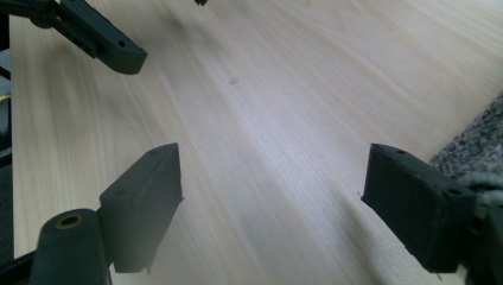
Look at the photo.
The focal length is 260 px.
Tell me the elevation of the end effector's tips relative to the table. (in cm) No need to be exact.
3 cm
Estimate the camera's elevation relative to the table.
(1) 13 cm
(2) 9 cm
(1)
